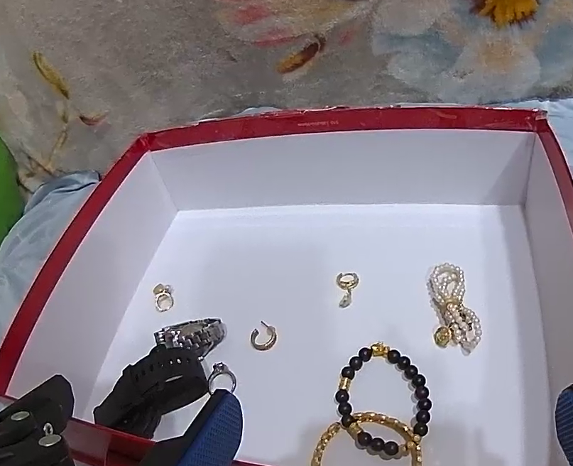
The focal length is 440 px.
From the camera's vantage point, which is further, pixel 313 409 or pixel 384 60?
pixel 384 60

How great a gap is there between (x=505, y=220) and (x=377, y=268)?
0.355ft

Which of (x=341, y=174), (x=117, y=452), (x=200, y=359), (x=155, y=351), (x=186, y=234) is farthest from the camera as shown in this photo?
(x=186, y=234)

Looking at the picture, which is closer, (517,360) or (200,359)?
(517,360)

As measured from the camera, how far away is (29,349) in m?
0.247

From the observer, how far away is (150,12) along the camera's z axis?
0.376 metres

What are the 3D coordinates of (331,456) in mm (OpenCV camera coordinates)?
(20, 122, 219)

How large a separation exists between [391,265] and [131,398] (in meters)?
0.199

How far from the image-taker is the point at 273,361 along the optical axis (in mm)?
277

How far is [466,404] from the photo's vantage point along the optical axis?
220 millimetres

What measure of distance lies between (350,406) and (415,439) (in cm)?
4.4

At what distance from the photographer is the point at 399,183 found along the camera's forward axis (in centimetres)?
33.4

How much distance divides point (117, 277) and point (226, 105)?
223 millimetres

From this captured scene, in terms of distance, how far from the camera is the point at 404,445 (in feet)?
0.690

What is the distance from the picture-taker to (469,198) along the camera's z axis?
1.064 feet

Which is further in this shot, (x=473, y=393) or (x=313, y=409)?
(x=313, y=409)

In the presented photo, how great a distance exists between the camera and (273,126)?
0.330 meters

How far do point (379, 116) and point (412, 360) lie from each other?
0.169m

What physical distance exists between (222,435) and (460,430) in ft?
0.545

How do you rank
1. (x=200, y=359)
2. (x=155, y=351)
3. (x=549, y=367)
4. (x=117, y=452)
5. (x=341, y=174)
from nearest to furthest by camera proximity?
1. (x=117, y=452)
2. (x=549, y=367)
3. (x=155, y=351)
4. (x=200, y=359)
5. (x=341, y=174)

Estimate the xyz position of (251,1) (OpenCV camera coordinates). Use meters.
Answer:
(-0.043, -0.207, 0.360)

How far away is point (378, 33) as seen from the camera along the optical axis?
14.73 inches

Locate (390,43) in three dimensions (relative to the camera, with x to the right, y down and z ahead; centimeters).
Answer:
(8.9, -18.1, 38.2)
